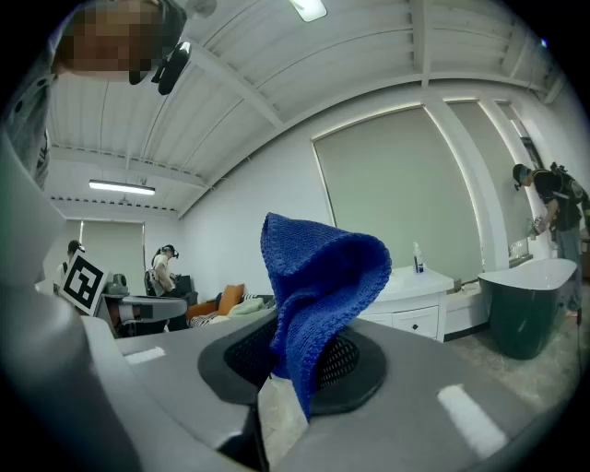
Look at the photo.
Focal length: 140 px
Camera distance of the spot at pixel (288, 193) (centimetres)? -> About 165.5 centimetres.
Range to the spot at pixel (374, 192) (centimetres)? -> The spot at pixel (374, 192) sits about 128.0 centimetres away.
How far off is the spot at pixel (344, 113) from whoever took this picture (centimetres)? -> It's 131.4 centimetres away.
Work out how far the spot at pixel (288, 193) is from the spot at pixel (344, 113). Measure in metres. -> I get 1.241 metres.
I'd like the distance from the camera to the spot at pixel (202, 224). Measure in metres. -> I'd say 2.653 metres.
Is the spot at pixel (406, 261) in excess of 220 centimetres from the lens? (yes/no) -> No
